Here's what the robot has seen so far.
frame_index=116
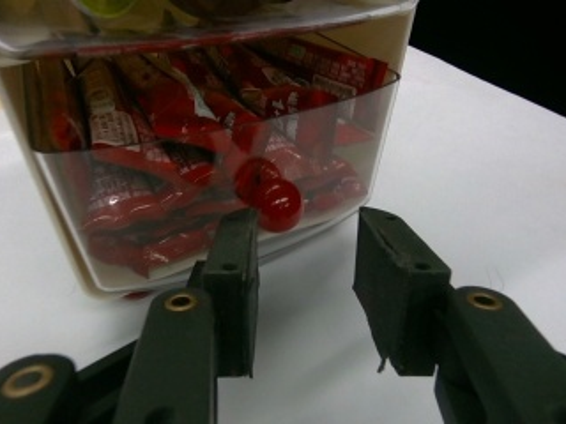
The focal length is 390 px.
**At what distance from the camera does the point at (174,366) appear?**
It's about 5.5 cm away.

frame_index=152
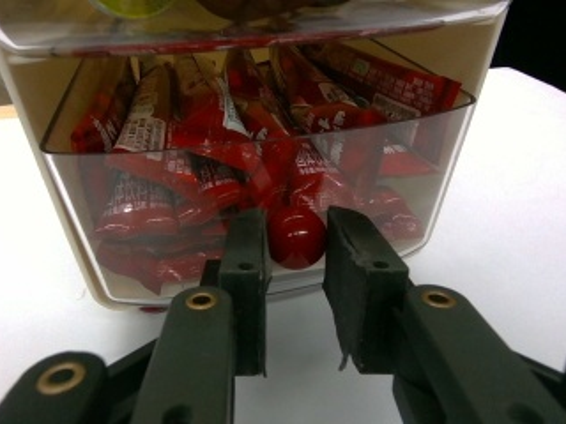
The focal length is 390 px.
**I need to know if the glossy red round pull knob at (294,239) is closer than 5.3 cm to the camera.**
No.

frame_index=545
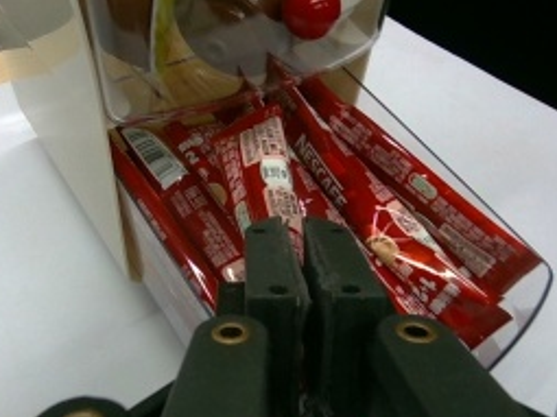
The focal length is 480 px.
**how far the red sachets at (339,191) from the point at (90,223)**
I'd say 14.0 cm.

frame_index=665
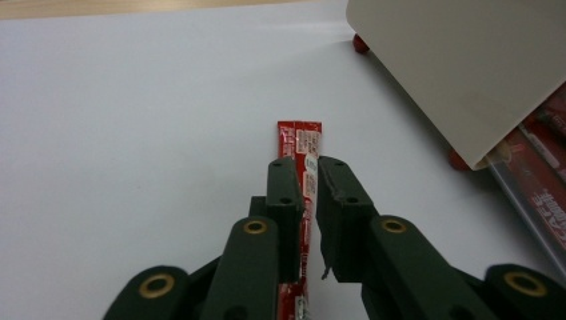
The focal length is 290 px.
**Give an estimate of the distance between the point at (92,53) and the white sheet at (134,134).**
That's roughly 9.1 cm.

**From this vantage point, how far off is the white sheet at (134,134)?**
The white sheet at (134,134) sits about 16.7 cm away.

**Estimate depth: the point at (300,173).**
Maybe 13.4 cm.

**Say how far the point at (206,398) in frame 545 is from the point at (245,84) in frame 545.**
Looks like 12.8 cm.

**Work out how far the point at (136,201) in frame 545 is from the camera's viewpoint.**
Depth: 16.8 cm.

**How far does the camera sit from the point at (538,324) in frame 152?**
Approximately 15.3 cm.

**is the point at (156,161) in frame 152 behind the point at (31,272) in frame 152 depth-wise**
No.

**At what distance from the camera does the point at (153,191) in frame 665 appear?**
About 14.5 cm from the camera.

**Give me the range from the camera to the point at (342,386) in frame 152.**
Close to 13.1 cm.

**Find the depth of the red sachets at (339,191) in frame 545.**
I'd say 20.2 cm.

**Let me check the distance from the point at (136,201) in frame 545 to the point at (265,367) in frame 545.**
The distance is about 11.8 cm.

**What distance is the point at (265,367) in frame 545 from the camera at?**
6.3 cm.

